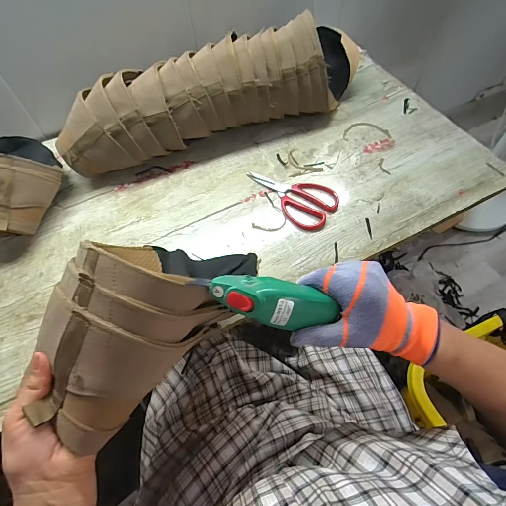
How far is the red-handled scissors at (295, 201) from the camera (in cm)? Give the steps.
Opposite edges: (248, 177), (337, 194)
Real span across the view ≈ 17.6 cm
Span in the image = √((337 − 248)² + (194 − 177)²) = 91 px
Focal length ≈ 330 px
Distance = focal length × real span / span in the image = 330 × 17.6 / 91 = 63.8 cm
